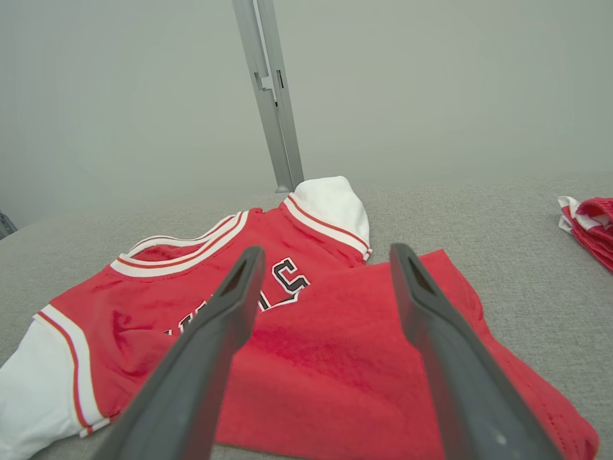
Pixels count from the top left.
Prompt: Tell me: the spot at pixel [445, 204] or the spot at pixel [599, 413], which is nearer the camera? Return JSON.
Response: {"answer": "spot at pixel [599, 413]"}

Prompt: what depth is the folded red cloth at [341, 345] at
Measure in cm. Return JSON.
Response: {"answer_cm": 19.4}

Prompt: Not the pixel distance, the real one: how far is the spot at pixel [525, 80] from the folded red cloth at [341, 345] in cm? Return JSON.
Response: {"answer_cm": 66.0}

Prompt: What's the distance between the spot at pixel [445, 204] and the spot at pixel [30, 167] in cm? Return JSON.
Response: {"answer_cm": 113.1}

